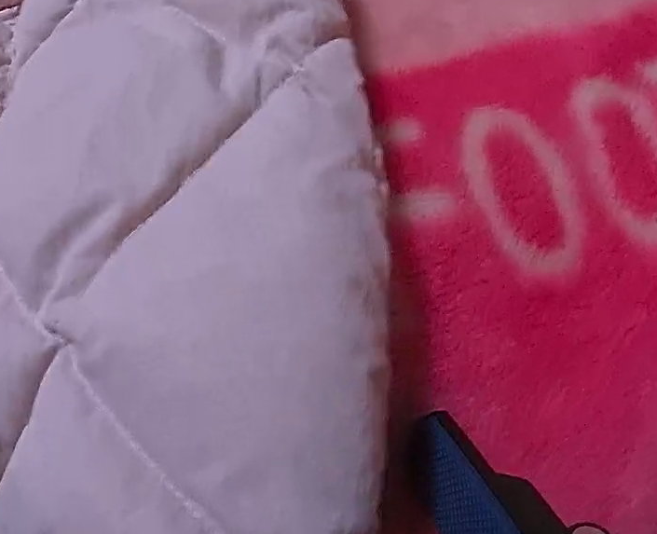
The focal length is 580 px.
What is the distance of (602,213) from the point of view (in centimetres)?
12.0

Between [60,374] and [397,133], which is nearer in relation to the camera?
[60,374]

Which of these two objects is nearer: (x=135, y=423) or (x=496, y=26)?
(x=135, y=423)

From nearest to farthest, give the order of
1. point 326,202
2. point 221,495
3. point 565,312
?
1. point 221,495
2. point 326,202
3. point 565,312

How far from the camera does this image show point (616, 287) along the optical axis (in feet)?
0.373

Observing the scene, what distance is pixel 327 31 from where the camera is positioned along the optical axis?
0.121 metres

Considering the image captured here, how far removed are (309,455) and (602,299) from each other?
76 mm

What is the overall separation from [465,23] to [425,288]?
3.12 inches

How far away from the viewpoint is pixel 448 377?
114mm

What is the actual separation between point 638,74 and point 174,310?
0.435 feet

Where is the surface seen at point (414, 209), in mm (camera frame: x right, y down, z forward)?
(20, -13, 131)

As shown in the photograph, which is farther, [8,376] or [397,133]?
[397,133]

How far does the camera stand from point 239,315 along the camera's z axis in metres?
0.084

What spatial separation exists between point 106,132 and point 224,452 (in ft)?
0.227

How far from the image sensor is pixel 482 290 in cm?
12.0

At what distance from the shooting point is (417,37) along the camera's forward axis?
152 millimetres

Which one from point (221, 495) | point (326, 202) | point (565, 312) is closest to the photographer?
point (221, 495)

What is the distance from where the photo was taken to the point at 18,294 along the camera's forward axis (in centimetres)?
9.4

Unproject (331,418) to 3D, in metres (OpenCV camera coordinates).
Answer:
(0.001, 0.020, 0.076)

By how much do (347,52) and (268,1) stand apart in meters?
0.023

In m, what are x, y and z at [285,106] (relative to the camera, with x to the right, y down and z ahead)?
(-0.007, -0.031, 0.107)

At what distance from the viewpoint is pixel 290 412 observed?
7.6cm

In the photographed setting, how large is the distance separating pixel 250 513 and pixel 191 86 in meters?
0.083
